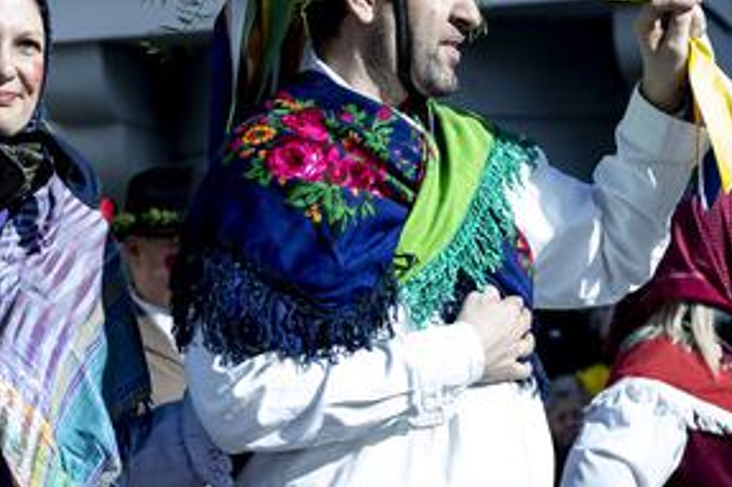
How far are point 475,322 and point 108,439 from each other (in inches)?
27.6

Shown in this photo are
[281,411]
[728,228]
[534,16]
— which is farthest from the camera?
[534,16]

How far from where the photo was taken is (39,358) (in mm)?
4224

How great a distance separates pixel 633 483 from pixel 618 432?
12 centimetres

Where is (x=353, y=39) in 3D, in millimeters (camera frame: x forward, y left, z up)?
(4312, 22, 350)

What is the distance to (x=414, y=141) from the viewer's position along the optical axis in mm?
4204

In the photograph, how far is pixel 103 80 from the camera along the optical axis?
11836mm

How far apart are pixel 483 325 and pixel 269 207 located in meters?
0.39

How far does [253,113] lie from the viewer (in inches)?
173

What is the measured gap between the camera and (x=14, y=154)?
4319mm

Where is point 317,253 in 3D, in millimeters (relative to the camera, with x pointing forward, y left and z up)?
(3982, 77, -16)

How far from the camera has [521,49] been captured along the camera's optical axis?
11.8 meters

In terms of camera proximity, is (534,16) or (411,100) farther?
(534,16)

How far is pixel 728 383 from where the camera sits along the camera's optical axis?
221 inches

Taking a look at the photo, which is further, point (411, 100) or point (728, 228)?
point (728, 228)

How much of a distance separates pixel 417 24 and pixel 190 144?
7998mm

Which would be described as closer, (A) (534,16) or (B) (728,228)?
(B) (728,228)

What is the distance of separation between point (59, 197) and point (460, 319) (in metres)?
0.82

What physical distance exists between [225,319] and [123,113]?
808 centimetres

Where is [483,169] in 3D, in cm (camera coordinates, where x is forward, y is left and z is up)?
(423, -20, 12)

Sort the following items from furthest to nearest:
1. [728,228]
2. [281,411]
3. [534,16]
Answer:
1. [534,16]
2. [728,228]
3. [281,411]

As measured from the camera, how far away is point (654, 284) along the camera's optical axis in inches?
224

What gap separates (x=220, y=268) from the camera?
403cm
